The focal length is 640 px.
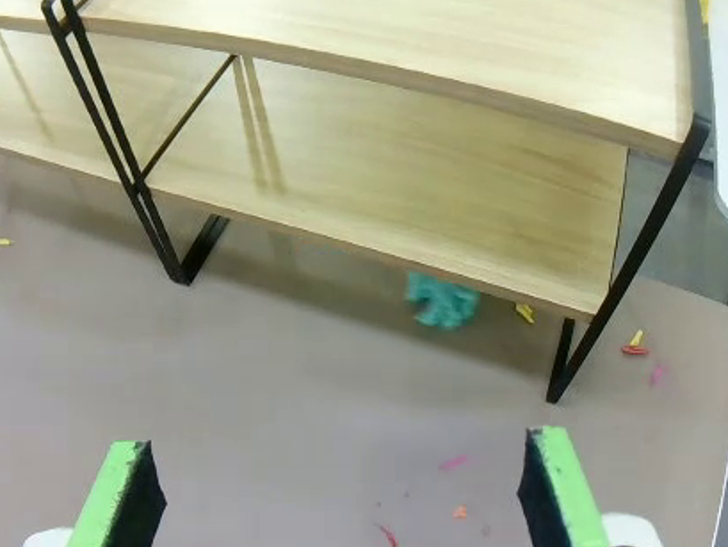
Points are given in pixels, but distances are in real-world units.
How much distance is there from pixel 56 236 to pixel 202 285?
20.9 cm

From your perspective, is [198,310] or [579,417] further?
[198,310]

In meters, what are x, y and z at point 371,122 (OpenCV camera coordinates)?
(0.007, -0.136, 0.571)

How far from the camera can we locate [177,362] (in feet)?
2.051

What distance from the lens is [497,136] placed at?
559mm

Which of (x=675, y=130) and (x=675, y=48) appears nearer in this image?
(x=675, y=130)

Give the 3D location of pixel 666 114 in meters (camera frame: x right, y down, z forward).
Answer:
(0.167, -0.086, 0.320)

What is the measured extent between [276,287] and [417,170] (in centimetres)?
21.5

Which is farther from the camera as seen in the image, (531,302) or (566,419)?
(566,419)

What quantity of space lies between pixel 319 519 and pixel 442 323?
8.91 inches

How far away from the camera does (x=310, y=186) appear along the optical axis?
20.92 inches

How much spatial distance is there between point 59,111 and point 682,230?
1.665m

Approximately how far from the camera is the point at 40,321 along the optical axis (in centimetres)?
65.1

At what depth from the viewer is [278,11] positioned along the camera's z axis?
14.73 inches

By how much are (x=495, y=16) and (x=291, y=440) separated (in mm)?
406

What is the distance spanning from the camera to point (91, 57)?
41.6cm

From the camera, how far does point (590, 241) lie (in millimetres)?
497

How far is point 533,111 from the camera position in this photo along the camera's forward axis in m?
0.331

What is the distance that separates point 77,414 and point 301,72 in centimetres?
41.0

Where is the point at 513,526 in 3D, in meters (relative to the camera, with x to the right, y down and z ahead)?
(0.134, 0.223, 0.533)

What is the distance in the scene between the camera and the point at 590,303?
465 mm

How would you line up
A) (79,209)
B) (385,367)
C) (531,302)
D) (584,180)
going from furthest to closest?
(79,209) → (385,367) → (584,180) → (531,302)

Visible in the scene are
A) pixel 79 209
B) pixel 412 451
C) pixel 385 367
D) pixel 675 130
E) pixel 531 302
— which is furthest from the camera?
pixel 79 209
